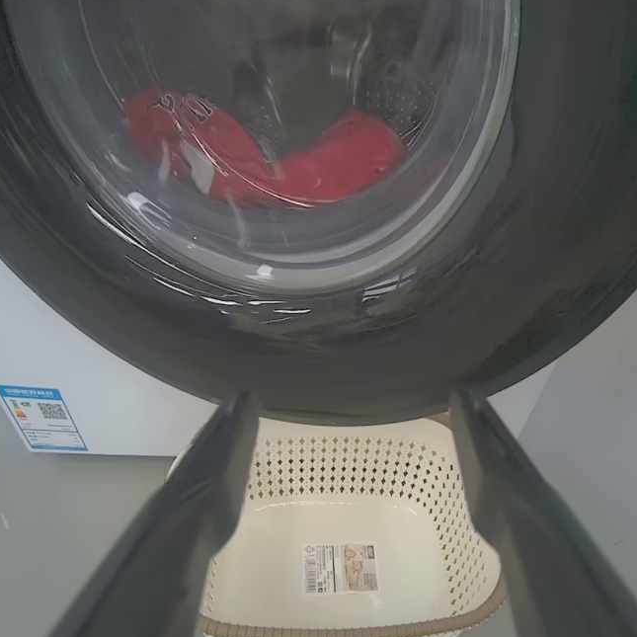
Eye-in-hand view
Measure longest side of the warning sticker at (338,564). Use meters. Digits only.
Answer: 0.075
